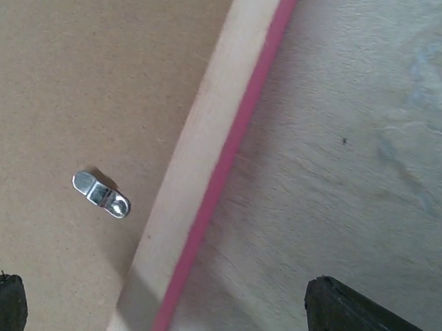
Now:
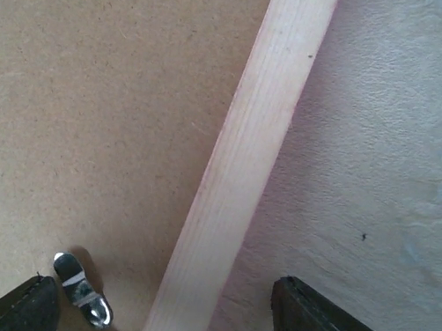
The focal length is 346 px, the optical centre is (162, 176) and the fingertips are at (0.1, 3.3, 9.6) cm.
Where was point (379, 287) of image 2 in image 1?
[358, 183]
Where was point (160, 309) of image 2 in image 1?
[164, 189]
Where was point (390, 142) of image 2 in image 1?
[365, 61]
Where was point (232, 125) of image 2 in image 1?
[220, 46]
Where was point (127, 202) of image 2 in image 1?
[144, 117]
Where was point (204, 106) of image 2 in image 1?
[204, 40]
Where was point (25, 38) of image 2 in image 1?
[78, 6]
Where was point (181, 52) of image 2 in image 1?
[188, 2]
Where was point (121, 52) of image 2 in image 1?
[144, 8]
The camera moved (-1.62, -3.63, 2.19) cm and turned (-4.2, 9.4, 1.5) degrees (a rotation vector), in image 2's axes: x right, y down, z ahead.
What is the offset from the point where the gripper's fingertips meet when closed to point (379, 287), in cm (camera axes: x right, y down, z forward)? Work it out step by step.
Match in image 1: (358, 183)
Lens distortion: small
Corrected for the turn = (358, 183) rotated by (4.2, -9.4, -1.5) degrees = (289, 154)
Disparity in y = 154 − 287 = -133 px
Pixels from centre = 154 − 176 = -22 px
Depth = (focal length × move down − pixels from centre × move ahead) ÷ disparity = (346 × (-3.63) − (-22) × 2.19) ÷ (-133) = (-1255.98 − (-48.18)) ÷ (-133) = -1207.8 ÷ (-133) = 9.1 cm
Right of the camera = (x − centre x) × depth ÷ focal length = (379 − 162) × 9.1 ÷ 346 = 5.7 cm
Down from the camera = (y − centre y) × depth ÷ focal length = (287 − 176) × 9.1 ÷ 346 = 2.9 cm
From the fingertips = (right, down, depth) − fingertips = (5.7, 2.9, 9.1) − (0.1, 3.3, 9.6) = (5.6, -0.4, -0.5) cm
Between the fingers? no
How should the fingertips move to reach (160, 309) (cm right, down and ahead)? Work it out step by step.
Match in image 1: (164, 189)
Lens distortion: small
Corrected for the turn = (164, 189) rotated by (4.2, -9.4, -1.5) degrees = (107, 164)
Disparity in y = 164 − 309 = -145 px
Pixels from centre = 164 − 176 = -12 px
Depth = (focal length × move down − pixels from centre × move ahead) ÷ disparity = (346 × (-3.63) − (-12) × 2.19) ÷ (-145) = (-1255.98 − (-26.28)) ÷ (-145) = -1229.7 ÷ (-145) = 8.5 cm
Right of the camera = (x − centre x) × depth ÷ focal length = (160 − 162) × 8.5 ÷ 346 = 0.0 cm
Down from the camera = (y − centre y) × depth ÷ focal length = (309 − 176) × 8.5 ÷ 346 = 3.3 cm
From the fingertips = (right, down, depth) − fingertips = (0.0, 3.3, 8.5) − (0.1, 3.3, 9.6) = (-0.1, 0.0, -1.1) cm
Between the fingers? yes
